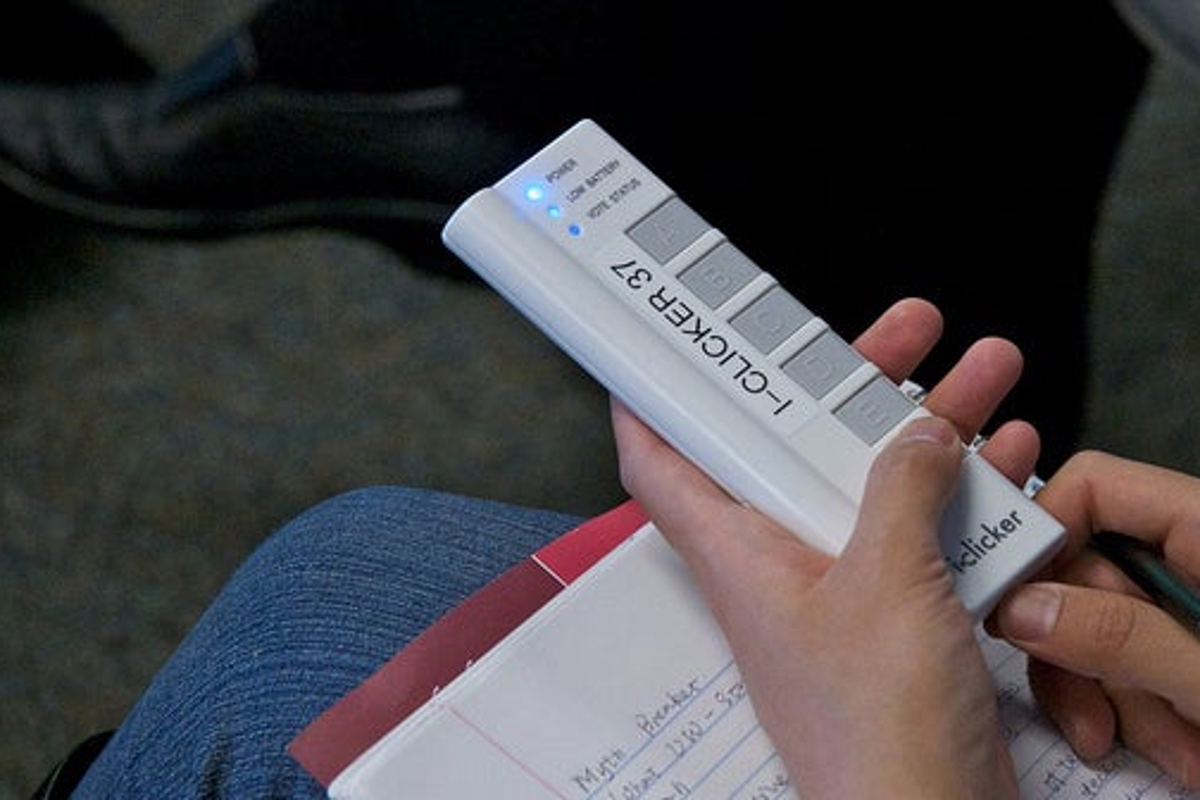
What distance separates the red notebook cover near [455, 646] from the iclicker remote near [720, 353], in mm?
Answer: 89
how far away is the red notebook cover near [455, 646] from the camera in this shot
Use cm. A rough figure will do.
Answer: 60
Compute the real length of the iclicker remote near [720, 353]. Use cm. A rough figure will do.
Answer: 15
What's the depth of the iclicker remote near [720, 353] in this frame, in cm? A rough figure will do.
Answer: 60
